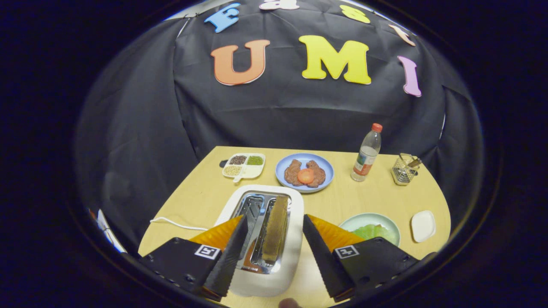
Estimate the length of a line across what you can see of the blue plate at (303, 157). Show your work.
Actual size ≈ 21.2 cm
Edge pixels: (275, 173), (333, 173)
Apparent size = 333 − 275 = 58 px
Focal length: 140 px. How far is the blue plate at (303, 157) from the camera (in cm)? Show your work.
Distance from the camera = focal length × actual size ÷ apparent size = 140 × 21.2 ÷ 58 = 51.2 cm
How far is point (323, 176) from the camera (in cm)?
46.4
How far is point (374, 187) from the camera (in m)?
0.400
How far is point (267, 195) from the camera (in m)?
0.221
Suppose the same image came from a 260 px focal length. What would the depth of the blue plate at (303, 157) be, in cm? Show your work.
Distance from the camera = focal length × actual size ÷ apparent size = 260 × 21.2 ÷ 58 = 95.0 cm
